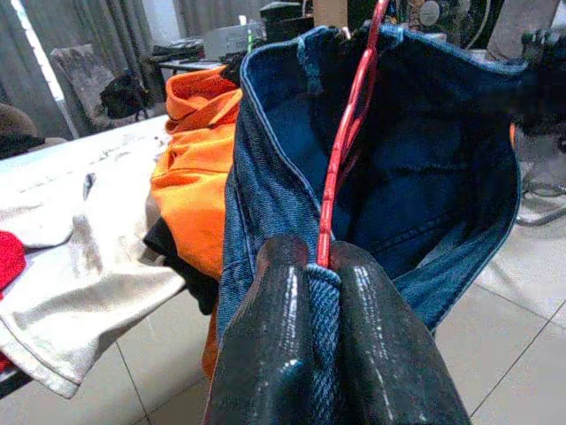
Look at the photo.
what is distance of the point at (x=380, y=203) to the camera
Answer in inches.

9 in

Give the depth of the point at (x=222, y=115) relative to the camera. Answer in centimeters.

46 cm

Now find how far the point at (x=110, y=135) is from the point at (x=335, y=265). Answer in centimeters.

93 cm

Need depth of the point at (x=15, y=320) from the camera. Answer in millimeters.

314 mm

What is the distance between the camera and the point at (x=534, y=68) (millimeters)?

178 mm

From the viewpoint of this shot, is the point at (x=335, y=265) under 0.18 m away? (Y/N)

Y

